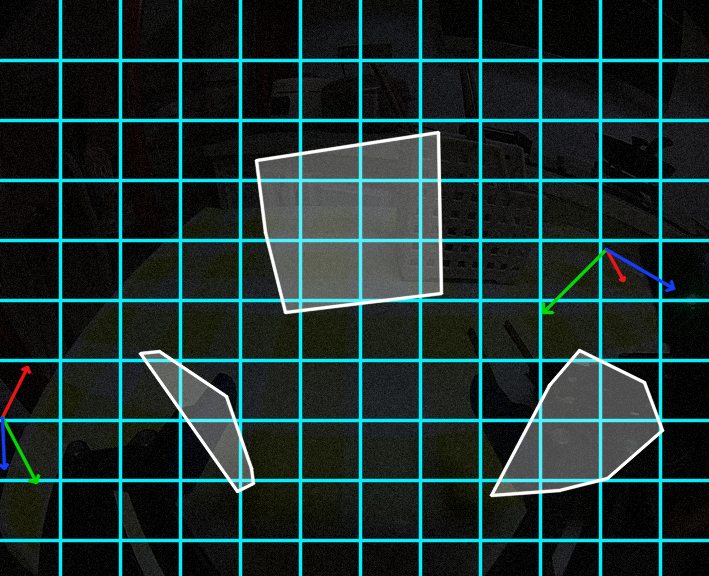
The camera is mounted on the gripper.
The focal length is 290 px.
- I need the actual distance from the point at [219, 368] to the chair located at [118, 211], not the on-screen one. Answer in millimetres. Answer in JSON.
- {"result_mm": 2126}
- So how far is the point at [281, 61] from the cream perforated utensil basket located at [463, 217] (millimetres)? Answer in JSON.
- {"result_mm": 1423}
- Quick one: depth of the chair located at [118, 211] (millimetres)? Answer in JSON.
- {"result_mm": 1509}
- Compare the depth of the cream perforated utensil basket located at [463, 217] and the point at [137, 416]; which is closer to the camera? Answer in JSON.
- {"result": "point at [137, 416]"}
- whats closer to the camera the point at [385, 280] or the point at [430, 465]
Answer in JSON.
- {"result": "point at [430, 465]"}
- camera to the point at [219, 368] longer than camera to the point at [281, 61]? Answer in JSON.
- {"result": false}
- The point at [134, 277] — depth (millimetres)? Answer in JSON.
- {"result_mm": 309}
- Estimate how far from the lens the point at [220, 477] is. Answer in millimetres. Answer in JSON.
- {"result_mm": 132}
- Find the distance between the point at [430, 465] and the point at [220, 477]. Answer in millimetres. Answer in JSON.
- {"result_mm": 125}
